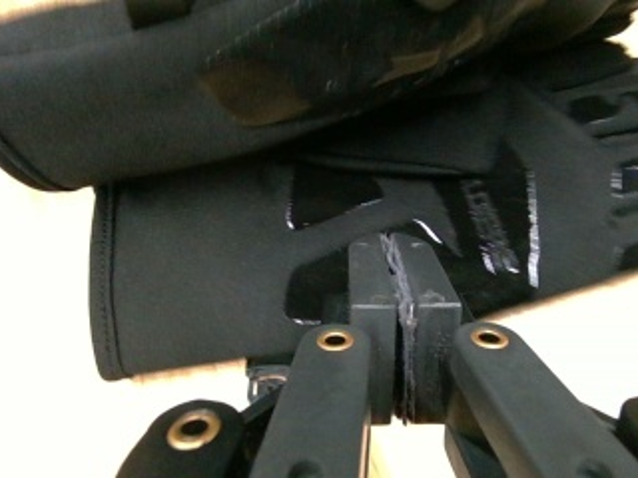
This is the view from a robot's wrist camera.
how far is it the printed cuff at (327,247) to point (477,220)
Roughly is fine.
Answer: Approximately 4 centimetres
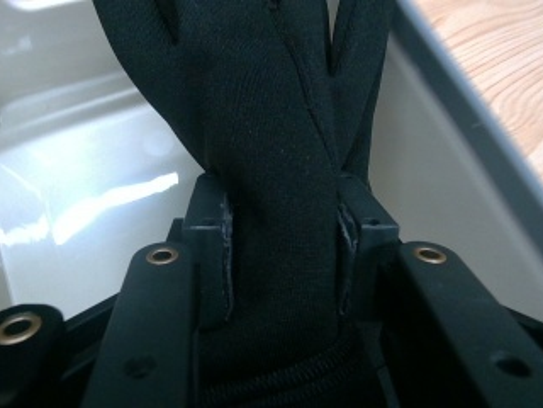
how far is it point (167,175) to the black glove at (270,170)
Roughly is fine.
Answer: Approximately 12 centimetres
